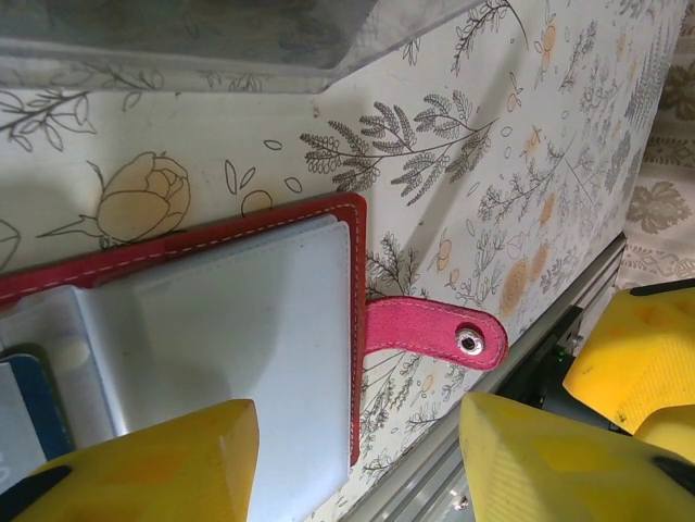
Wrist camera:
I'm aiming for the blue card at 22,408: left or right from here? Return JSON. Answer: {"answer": "left"}
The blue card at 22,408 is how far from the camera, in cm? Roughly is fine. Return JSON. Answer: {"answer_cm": 7}
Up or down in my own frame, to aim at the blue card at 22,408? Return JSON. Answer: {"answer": "up"}
